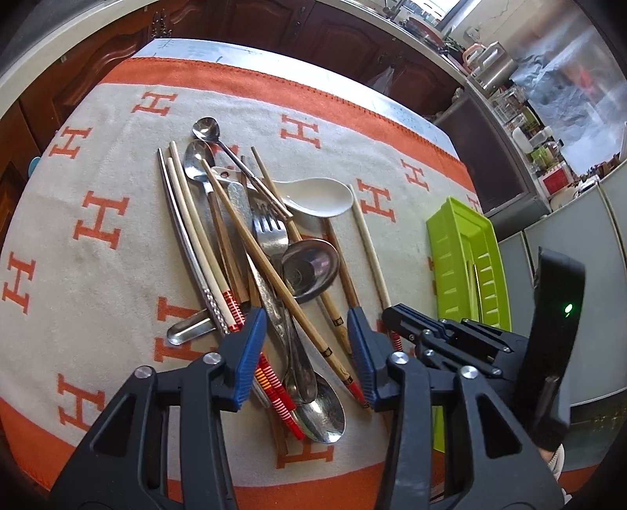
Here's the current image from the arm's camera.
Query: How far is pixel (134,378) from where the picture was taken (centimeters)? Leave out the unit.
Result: 5.9
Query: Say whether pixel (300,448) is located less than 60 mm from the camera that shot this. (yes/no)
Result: No
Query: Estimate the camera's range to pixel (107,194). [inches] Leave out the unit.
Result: 5.7
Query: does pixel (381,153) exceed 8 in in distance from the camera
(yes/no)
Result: Yes
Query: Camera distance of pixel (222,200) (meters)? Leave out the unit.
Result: 0.163
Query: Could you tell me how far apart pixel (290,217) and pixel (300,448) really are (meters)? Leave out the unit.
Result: 0.179
